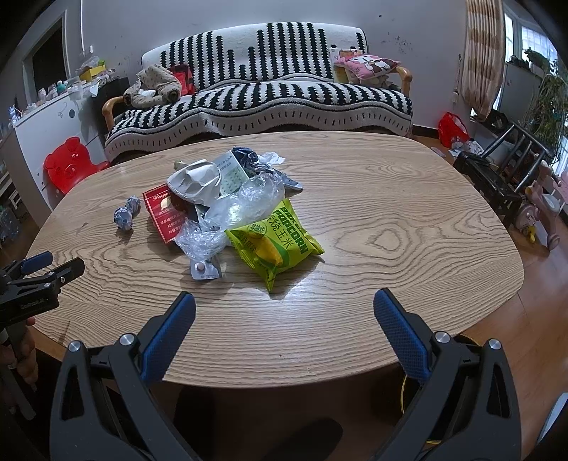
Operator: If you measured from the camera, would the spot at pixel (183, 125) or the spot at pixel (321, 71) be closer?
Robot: spot at pixel (183, 125)
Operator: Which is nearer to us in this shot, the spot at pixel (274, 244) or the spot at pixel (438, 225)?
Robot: spot at pixel (274, 244)
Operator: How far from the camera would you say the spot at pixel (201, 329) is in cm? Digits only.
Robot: 19.2
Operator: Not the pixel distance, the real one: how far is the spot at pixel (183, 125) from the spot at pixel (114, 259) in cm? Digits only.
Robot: 78.3
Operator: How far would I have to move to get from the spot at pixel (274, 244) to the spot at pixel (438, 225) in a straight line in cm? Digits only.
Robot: 25.8
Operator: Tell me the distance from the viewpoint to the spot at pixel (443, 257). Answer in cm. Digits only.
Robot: 23.6
